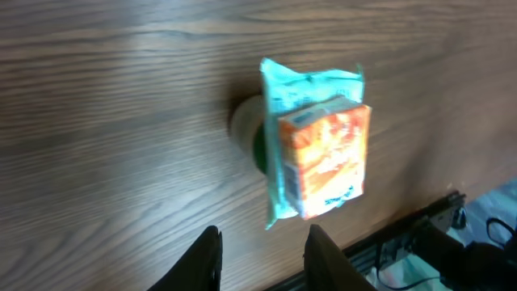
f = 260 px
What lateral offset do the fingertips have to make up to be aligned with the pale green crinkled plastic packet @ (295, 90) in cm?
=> Close to 2.3 centimetres to the right.
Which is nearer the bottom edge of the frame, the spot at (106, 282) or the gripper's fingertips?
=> The spot at (106, 282) is closer to the bottom edge than the gripper's fingertips.
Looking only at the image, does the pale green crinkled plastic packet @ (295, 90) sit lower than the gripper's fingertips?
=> No.
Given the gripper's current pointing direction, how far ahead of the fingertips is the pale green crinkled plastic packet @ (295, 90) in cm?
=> The pale green crinkled plastic packet @ (295, 90) is 9.5 centimetres ahead.
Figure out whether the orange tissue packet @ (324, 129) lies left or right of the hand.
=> Hmm, right.
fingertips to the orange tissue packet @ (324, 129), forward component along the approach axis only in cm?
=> The orange tissue packet @ (324, 129) is 7.4 centimetres ahead.
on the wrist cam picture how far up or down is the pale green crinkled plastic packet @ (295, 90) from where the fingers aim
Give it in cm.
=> Target offset 3.1 centimetres up.
